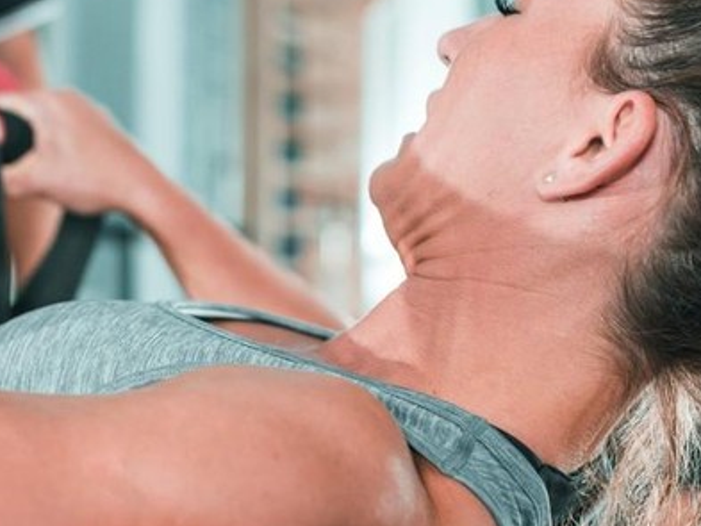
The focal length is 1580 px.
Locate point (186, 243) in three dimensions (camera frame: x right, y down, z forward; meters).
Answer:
(-0.13, -0.01, 1.20)

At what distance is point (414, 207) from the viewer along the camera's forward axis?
0.96m

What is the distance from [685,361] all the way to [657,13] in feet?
0.67

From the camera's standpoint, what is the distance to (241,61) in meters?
3.22

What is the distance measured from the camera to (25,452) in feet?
2.04

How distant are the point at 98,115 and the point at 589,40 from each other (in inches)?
16.9

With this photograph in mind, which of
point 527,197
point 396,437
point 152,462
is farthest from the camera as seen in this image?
point 527,197

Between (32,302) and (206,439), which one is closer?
(206,439)

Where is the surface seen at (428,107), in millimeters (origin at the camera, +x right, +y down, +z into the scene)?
(47, -93, 951)

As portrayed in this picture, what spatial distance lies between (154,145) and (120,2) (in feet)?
1.02

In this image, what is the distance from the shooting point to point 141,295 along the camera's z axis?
10.6ft

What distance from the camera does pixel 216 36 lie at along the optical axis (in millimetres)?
3215

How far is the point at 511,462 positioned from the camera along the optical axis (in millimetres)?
853

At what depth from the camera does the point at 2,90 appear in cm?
118

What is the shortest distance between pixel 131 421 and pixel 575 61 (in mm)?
379

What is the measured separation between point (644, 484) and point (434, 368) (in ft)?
0.76

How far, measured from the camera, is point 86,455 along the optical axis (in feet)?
2.08

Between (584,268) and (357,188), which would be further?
(357,188)

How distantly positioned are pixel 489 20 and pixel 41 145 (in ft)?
1.22

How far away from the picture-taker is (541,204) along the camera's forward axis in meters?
0.90

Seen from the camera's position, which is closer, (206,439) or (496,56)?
(206,439)

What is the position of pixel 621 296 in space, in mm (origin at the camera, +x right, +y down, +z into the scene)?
(153, 19, 917)

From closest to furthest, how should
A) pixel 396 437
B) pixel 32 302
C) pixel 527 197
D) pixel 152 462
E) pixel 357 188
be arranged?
pixel 152 462
pixel 396 437
pixel 527 197
pixel 32 302
pixel 357 188
